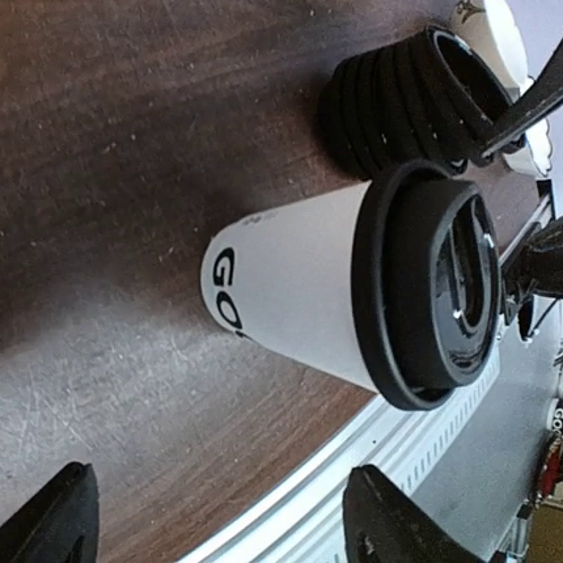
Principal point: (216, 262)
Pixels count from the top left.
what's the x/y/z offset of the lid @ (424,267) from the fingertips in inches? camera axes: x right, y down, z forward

2.2, -2.0, 0.8

